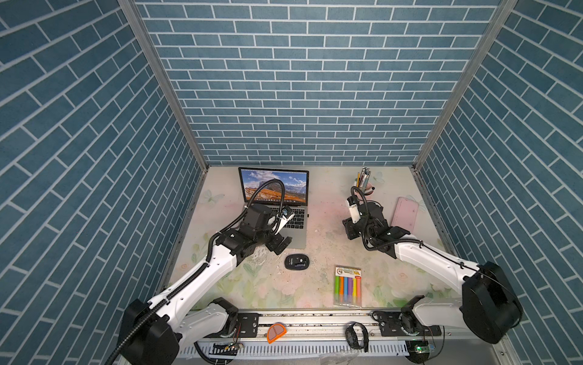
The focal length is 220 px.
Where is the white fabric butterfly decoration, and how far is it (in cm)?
(209, 198), 109.9 cm
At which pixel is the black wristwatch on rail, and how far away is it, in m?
(357, 329), 0.748 m
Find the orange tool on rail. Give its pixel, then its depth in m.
(276, 331), 0.714 m
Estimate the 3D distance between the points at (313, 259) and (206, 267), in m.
0.502
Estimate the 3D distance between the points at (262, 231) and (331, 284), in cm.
36.6
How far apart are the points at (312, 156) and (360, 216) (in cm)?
61.0
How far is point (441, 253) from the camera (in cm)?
52.0
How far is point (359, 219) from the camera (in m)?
0.704
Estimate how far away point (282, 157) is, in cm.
122.7
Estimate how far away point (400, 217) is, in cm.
100.8
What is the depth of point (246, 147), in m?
1.184
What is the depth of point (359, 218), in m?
0.704
